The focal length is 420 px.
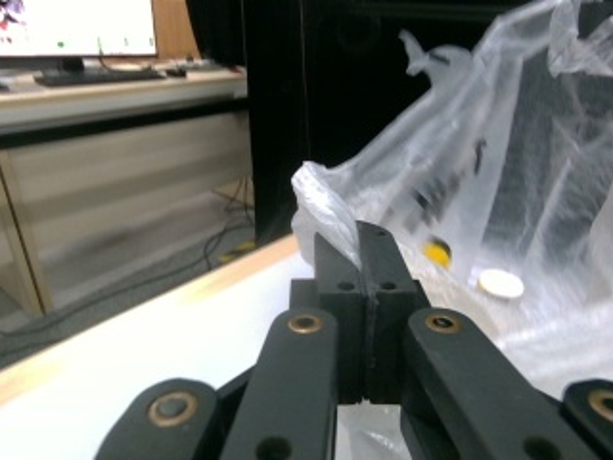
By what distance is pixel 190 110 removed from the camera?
1281mm

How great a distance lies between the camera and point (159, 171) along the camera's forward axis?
173.9 cm

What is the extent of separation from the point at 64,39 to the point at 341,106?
101.9 centimetres

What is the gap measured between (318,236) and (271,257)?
0.50 metres

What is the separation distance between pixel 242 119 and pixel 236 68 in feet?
0.78

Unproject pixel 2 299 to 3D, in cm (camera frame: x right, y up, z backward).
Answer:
(-113.5, -26.2, -155.3)

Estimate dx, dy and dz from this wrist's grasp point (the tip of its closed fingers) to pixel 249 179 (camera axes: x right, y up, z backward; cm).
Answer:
(-31.3, 27.4, -212.8)

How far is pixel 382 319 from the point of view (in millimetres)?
80

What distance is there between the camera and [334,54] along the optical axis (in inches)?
55.14

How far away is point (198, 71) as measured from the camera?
1.79 metres

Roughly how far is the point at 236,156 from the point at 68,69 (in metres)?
0.78

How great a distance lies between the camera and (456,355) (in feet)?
0.21

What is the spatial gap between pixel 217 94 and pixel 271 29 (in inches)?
12.46

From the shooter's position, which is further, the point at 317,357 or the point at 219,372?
the point at 219,372

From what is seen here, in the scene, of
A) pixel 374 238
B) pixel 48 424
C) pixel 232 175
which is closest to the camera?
pixel 374 238

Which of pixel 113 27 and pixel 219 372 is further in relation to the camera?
pixel 113 27

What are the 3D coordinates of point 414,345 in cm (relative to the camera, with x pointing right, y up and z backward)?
(1.8, -2.0, -7.0)

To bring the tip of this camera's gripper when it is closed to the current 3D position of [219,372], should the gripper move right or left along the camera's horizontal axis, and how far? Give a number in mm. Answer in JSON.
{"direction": "left", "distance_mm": 99}

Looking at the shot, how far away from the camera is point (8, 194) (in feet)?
4.32

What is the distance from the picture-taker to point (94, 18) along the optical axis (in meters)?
1.53

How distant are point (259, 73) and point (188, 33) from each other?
0.90m

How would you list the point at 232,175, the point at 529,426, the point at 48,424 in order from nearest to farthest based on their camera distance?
1. the point at 529,426
2. the point at 48,424
3. the point at 232,175

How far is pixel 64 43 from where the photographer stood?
1.49m

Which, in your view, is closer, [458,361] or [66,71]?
[458,361]

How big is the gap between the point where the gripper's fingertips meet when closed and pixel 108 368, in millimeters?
394

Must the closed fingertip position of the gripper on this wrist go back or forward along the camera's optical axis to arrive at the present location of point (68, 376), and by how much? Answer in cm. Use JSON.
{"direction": "forward", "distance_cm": 29.4}

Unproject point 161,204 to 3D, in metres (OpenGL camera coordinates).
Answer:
(-0.623, 0.112, -1.800)
